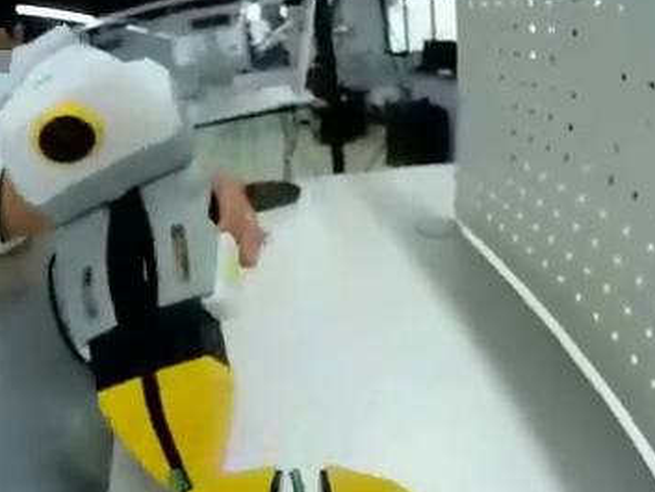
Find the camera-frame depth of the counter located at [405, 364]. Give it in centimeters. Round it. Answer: About 30 cm.
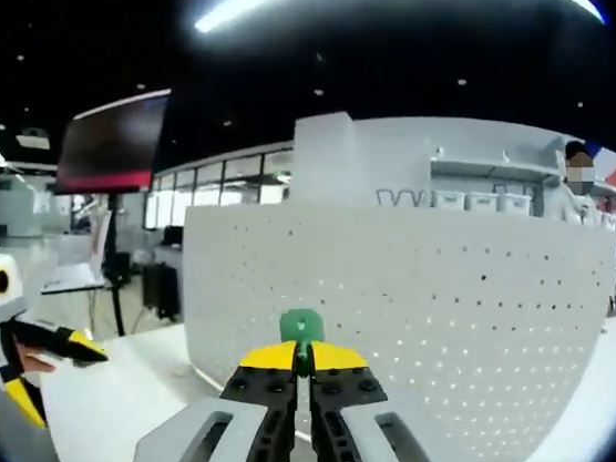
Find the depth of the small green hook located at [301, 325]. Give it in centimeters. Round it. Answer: About 12 cm.
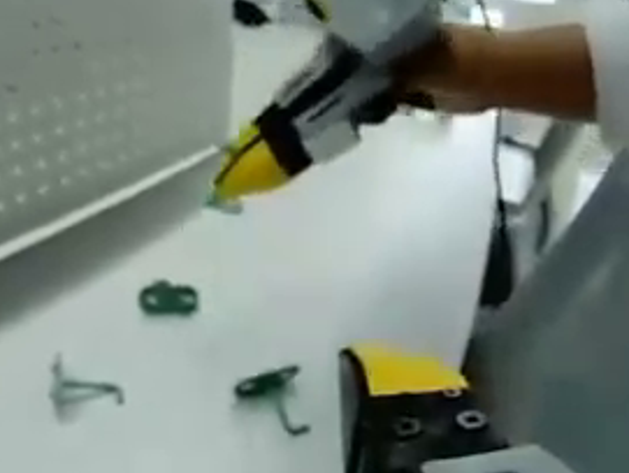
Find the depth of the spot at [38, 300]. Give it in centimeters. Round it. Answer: About 34 cm.
